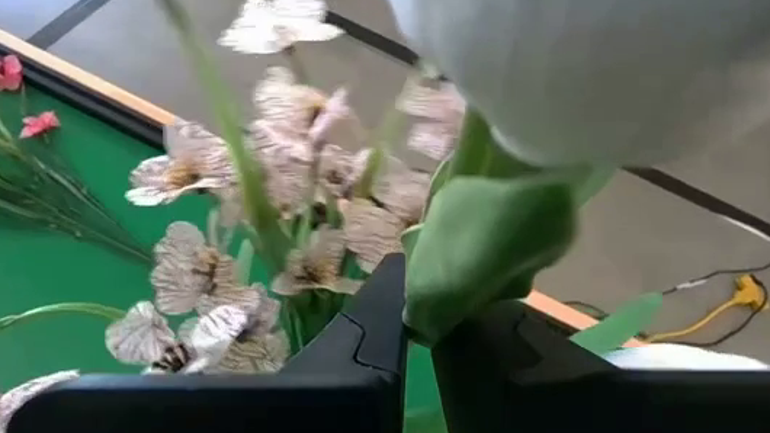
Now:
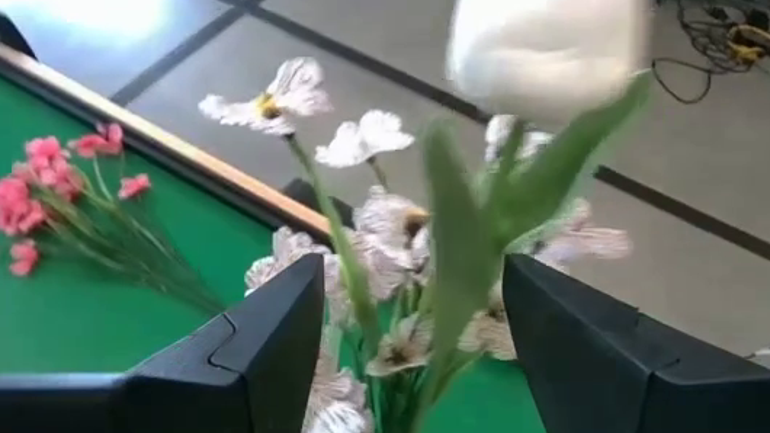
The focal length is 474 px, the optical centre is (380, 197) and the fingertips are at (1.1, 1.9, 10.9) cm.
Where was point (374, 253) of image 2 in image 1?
[275, 151]
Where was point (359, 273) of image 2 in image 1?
[254, 169]
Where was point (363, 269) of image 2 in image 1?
[260, 165]
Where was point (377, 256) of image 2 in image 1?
[278, 154]
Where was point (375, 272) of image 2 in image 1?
[274, 169]
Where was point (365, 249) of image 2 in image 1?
[265, 145]
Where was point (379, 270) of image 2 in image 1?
[279, 167]
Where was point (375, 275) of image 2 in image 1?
[274, 173]
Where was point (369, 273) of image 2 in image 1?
[267, 171]
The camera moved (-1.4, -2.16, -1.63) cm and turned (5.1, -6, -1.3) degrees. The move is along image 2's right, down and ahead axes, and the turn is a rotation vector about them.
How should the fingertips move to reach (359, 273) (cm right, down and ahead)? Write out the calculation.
Same point in image 1: (254, 169)
Lens distortion: small
Without the rotation = (254, 169) rotated by (-5.1, 6, 1.3) degrees = (306, 209)
Disparity in y = 209 − 273 = -64 px
Pixels from centre = 209 − 197 = 12 px
Depth = (focal length × move down − pixels from centre × move ahead) / disparity = (474 × (-2.16) − 12 × (-1.63)) / (-64) = (-1023.84 − (-19.56)) / (-64) = -1004.28 / (-64) = 15.7 cm
Right of the camera = (x − centre x) × depth / focal length = (359 − 380) × 15.7 / 474 = -0.7 cm
Down from the camera = (y − centre y) × depth / focal length = (273 − 197) × 15.7 / 474 = 2.5 cm
From the fingertips = (right, down, depth) − fingertips = (-0.7, 2.5, 15.7) − (1.1, 1.9, 10.9) = (-1.8, 0.6, 4.8) cm
If I closed now, would that point be between the fingertips? no
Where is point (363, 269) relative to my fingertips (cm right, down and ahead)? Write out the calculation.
Same point in image 1: (260, 165)
Lens distortion: small
Without the rotation = (260, 165) rotated by (-5.1, 6, 1.3) degrees = (312, 205)
Disparity in y = 205 − 269 = -64 px
Pixels from centre = 205 − 197 = 8 px
Depth = (focal length × move down − pixels from centre × move ahead) / disparity = (474 × (-2.16) − 8 × (-1.63)) / (-64) = (-1023.84 − (-13.04)) / (-64) = -1010.8 / (-64) = 15.8 cm
Right of the camera = (x − centre x) × depth / focal length = (363 − 380) × 15.8 / 474 = -0.6 cm
Down from the camera = (y − centre y) × depth / focal length = (269 − 197) × 15.8 / 474 = 2.4 cm
From the fingertips = (right, down, depth) − fingertips = (-0.6, 2.4, 15.8) − (1.1, 1.9, 10.9) = (-1.7, 0.5, 4.9) cm
If I closed now, would that point be between the fingertips? no
